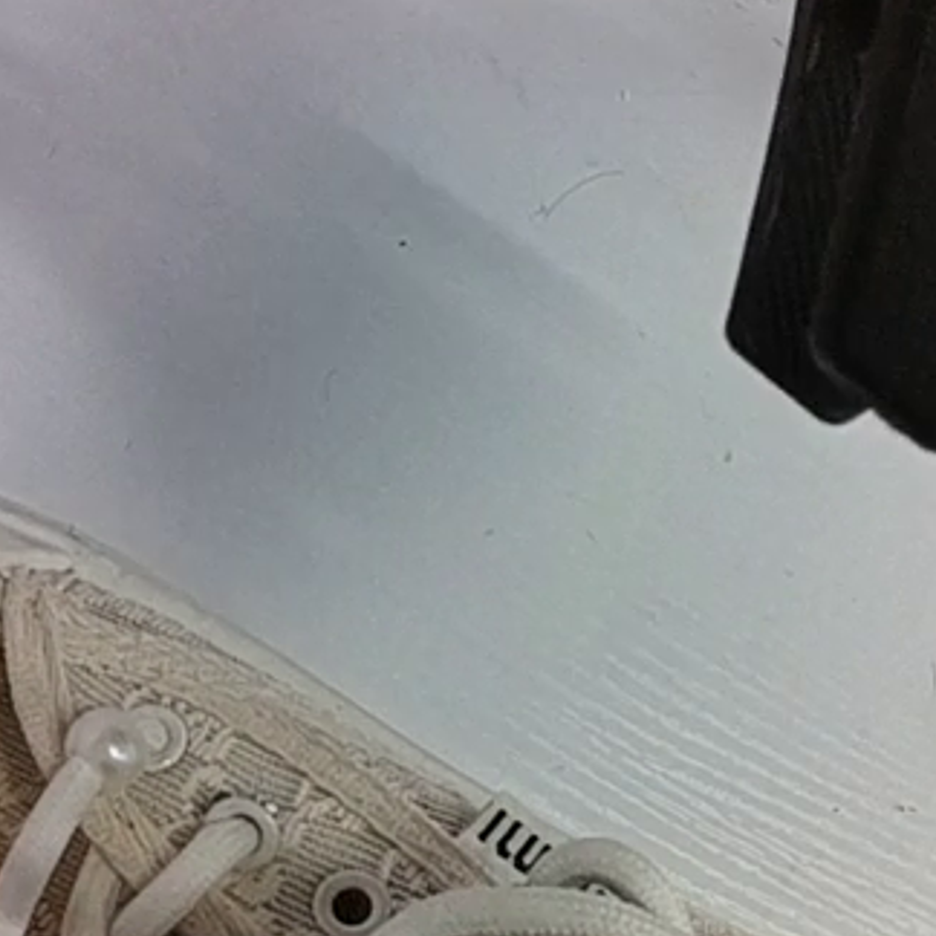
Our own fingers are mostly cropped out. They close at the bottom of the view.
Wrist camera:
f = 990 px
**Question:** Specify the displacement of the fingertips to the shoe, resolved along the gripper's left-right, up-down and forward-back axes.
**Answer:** 2.2 inches left, 0.3 inches up and 0.1 inches back in the hand's frame.

